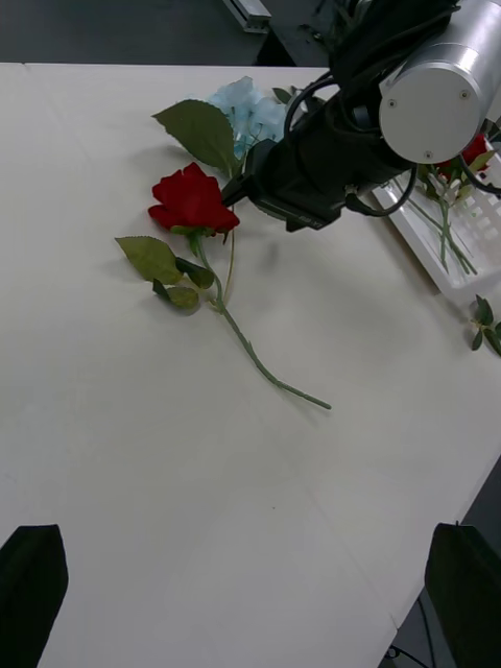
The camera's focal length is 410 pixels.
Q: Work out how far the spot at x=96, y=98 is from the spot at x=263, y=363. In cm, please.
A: 38.9 cm
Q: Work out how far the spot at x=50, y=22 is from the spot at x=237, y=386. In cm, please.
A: 194.7 cm
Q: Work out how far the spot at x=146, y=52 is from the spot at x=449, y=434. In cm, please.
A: 204.3 cm
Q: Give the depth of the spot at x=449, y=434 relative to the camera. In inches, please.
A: 20.9 in
